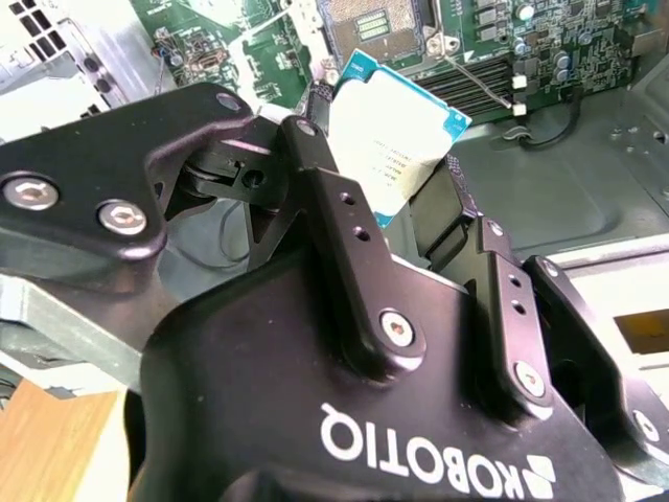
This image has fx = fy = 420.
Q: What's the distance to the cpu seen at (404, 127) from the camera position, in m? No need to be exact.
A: ~0.13 meters
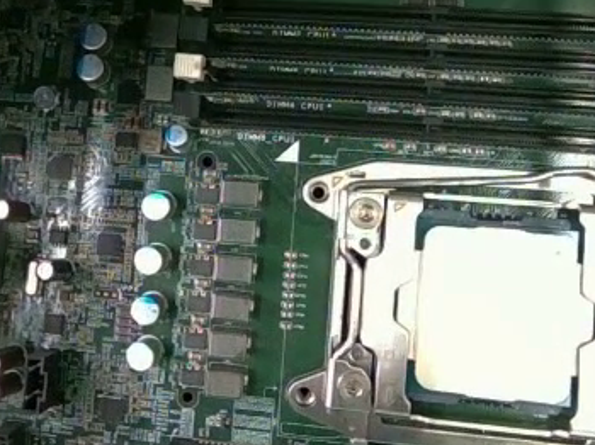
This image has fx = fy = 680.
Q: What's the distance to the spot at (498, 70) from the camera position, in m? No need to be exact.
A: ~0.19 meters
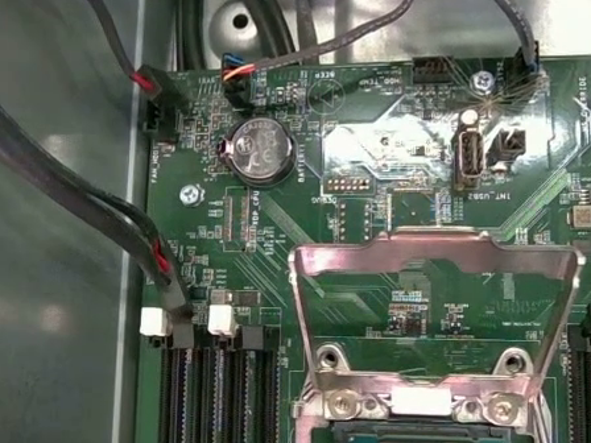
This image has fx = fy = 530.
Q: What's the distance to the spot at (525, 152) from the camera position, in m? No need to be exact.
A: ~0.16 meters
